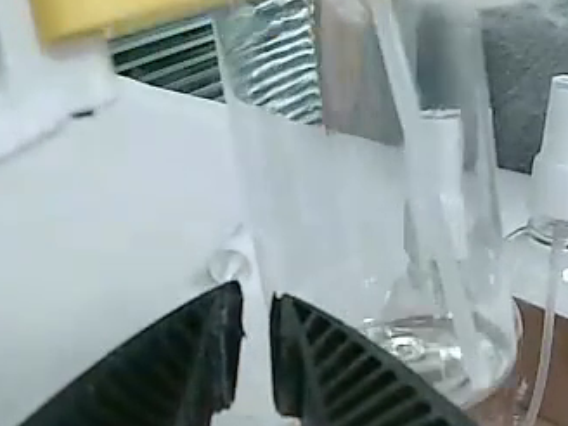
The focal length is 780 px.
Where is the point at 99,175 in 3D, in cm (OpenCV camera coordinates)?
(-11.3, -2.3, 48.3)

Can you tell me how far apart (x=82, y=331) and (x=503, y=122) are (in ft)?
0.973

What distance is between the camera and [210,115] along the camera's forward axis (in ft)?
1.850

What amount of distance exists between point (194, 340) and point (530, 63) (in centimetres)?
40.5

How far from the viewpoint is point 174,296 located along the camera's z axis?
37.9 cm

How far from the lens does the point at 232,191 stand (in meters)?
0.463

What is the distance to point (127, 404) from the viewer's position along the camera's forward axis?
4.05 inches

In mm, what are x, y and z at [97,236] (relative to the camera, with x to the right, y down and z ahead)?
(-100, 13, 425)

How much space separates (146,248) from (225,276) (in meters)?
0.051

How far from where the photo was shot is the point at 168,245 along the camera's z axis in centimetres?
41.7

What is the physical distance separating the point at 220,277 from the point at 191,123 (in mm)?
188

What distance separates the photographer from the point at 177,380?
109mm

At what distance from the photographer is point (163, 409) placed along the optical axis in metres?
0.103

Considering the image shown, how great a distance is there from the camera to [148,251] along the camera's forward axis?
0.411 metres

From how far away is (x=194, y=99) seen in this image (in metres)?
0.589

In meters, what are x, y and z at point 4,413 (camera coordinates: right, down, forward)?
(-0.112, 0.080, 0.321)
